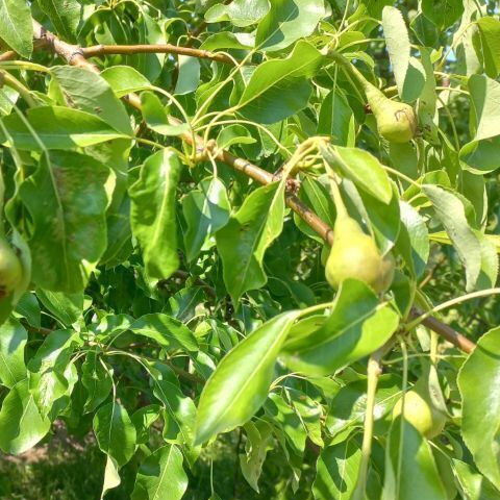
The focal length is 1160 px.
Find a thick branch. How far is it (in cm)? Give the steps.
Pixel: (248, 171)
Edge pixels: (32, 24), (473, 346)
Size in pixels = sqrt((473 - 32)**2 + (346 - 24)**2) = 546 px
True size ~ 26.8 cm
Depth = focal length * true size / size in pixels = 1160 * 26.8 / 546 = 56.9 cm
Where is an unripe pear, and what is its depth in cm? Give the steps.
Pixel: (355, 256)
Edge pixels: (334, 223), (378, 292)
Size in pixels = sqrt((378 - 334)**2 + (292 - 223)**2) = 82 px
True size ~ 3.1 cm
Depth = focal length * true size / size in pixels = 1160 * 3.1 / 82 = 43.9 cm
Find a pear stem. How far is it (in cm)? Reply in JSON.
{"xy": [368, 438], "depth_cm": 41.9}
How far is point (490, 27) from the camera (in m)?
0.65
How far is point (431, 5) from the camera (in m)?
0.61
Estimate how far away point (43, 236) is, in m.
0.47
